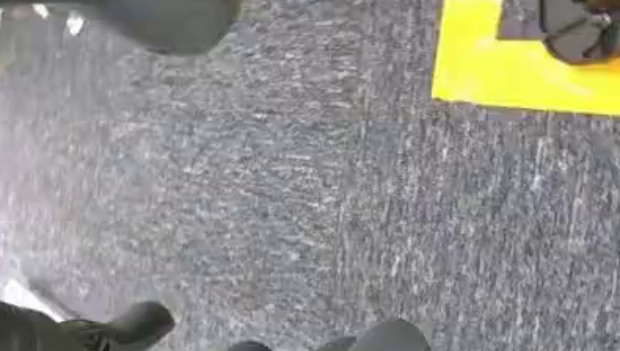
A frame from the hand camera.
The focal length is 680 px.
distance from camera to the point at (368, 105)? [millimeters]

749

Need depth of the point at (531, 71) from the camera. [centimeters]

62.7

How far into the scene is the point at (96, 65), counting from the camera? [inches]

44.6

